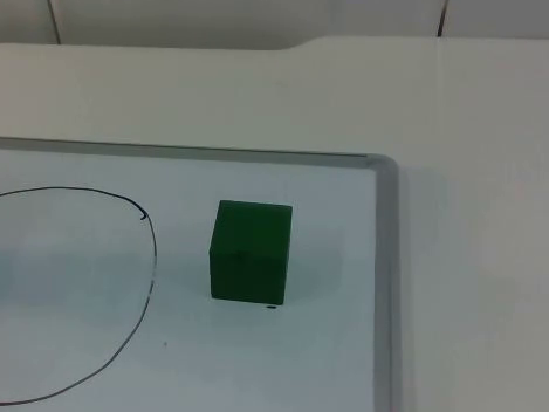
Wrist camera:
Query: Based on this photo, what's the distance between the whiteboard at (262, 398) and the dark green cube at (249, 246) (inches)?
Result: approximately 3.8 in
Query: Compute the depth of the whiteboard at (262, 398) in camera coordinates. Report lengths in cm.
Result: approximately 43.7 cm
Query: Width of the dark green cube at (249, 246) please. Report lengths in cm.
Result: approximately 5.0 cm
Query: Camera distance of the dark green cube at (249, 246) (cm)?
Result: approximately 45.4 cm
